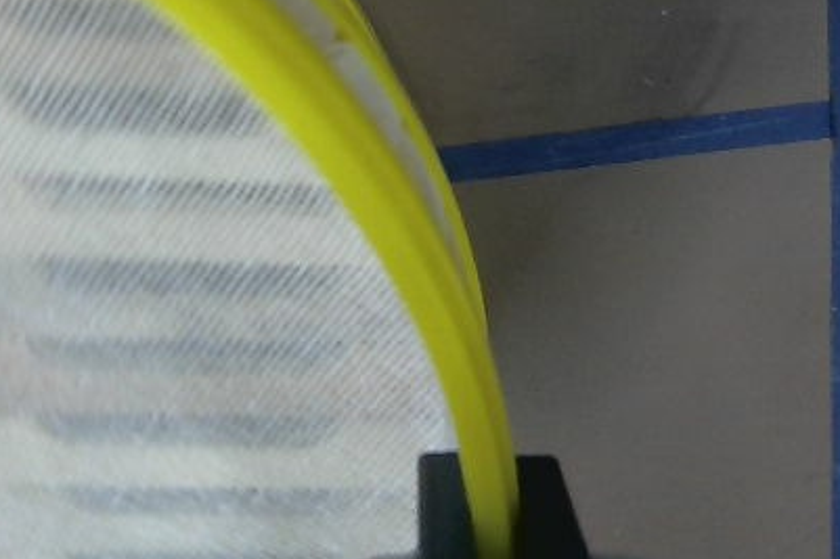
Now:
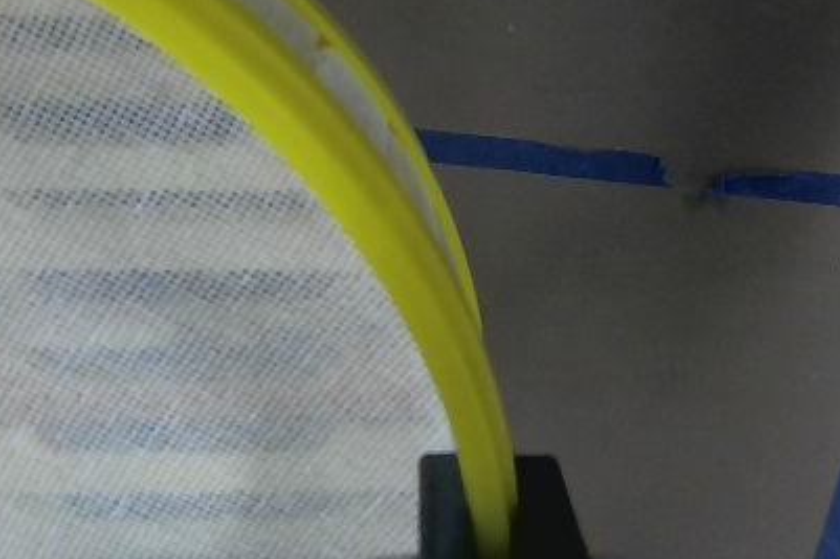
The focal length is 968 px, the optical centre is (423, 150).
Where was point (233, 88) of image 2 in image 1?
moved
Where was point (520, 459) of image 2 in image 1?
on the gripper
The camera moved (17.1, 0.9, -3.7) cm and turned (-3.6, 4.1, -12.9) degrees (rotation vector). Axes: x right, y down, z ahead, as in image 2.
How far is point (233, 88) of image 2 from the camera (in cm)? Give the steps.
Match in image 1: it moved, so can't triangulate
Depth by eye ≈ 11.6 cm
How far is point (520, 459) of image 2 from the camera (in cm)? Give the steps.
Match in image 1: it moves with the camera, so can't triangulate
Depth by eye ≈ 15.7 cm
